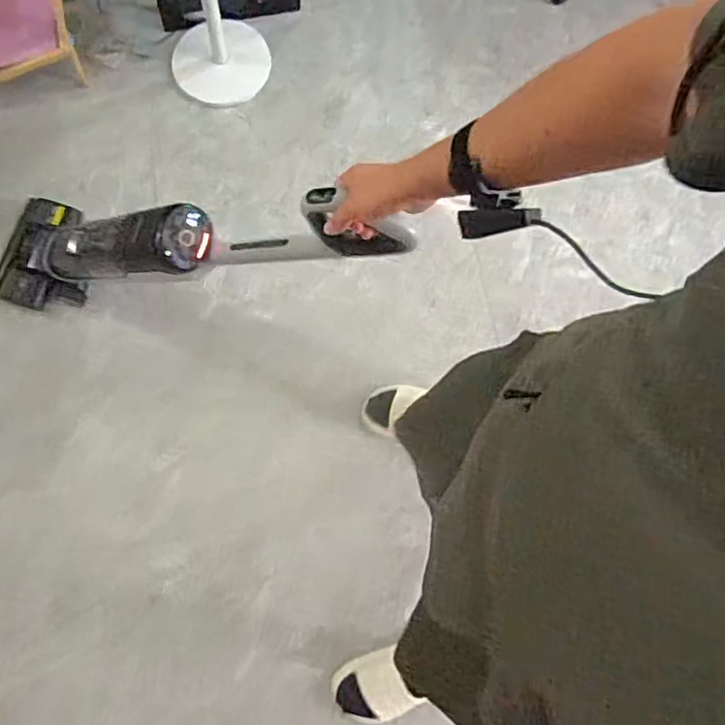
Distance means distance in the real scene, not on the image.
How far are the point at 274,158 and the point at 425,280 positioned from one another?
566 millimetres

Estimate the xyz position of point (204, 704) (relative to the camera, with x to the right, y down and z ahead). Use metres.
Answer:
(-0.370, 0.762, 1.440)

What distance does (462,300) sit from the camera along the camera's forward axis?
5.456ft

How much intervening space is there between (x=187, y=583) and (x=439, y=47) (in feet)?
5.453

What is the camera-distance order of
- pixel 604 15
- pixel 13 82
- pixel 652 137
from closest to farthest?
pixel 652 137 → pixel 13 82 → pixel 604 15

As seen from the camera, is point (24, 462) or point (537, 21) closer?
point (24, 462)

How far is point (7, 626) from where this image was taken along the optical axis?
1.389m

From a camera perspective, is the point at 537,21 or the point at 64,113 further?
the point at 537,21

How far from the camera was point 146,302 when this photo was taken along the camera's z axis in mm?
1528

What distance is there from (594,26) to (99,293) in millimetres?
1608

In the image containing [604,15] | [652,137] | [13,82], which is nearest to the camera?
[652,137]

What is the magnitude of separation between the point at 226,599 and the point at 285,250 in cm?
89.6

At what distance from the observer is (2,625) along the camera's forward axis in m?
1.387

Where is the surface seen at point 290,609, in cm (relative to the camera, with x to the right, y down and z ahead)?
(-18.2, 55.6, 147.7)

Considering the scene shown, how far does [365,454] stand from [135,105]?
3.909ft

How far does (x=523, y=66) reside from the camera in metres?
1.885

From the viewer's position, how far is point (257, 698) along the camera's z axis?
4.770ft

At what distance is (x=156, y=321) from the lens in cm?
154.1

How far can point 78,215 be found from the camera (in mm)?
1535

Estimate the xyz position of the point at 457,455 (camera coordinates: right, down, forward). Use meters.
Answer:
(0.123, 0.126, 0.946)

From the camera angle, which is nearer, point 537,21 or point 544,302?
point 544,302

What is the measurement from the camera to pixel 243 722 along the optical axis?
4.751 ft

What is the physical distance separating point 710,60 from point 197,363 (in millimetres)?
1361
